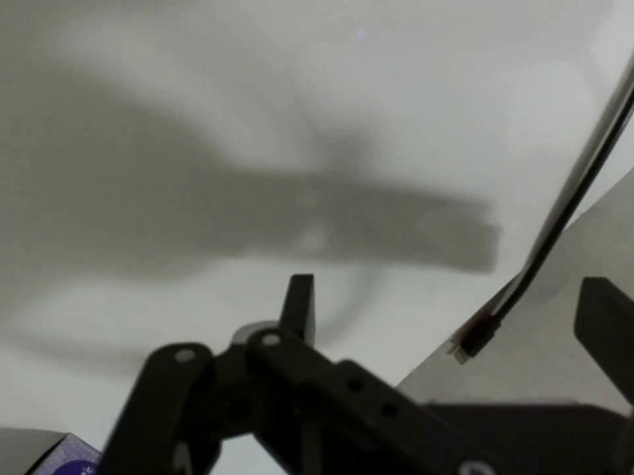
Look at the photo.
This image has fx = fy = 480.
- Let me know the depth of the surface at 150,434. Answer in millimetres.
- 87 mm
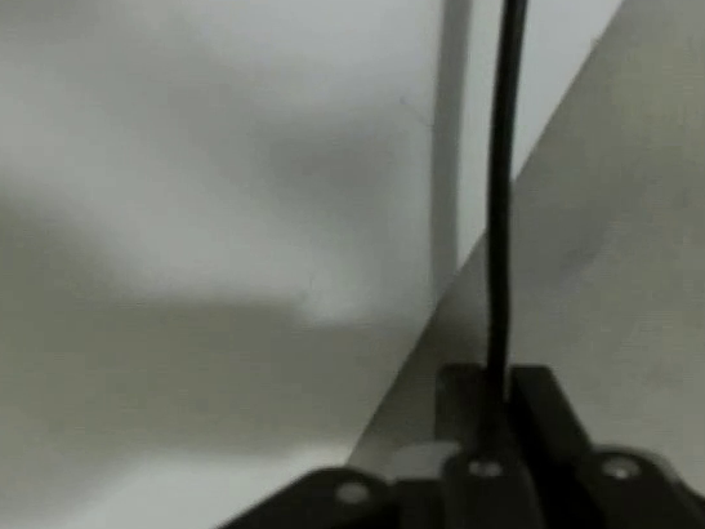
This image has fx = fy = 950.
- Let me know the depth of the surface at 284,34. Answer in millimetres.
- 157 mm
